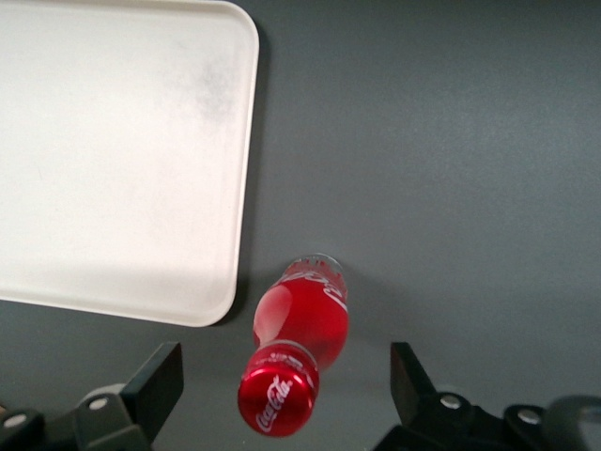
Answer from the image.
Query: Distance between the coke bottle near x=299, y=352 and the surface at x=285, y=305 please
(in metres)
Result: approx. 0.045 m
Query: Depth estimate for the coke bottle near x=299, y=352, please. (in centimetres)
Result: approx. 13.4 cm
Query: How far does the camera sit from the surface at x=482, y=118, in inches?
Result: approx. 11.3 in
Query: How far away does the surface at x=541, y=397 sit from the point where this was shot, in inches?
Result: approx. 11.6 in
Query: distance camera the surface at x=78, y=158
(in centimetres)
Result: approx. 31.1 cm
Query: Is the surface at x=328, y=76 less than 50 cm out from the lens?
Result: yes
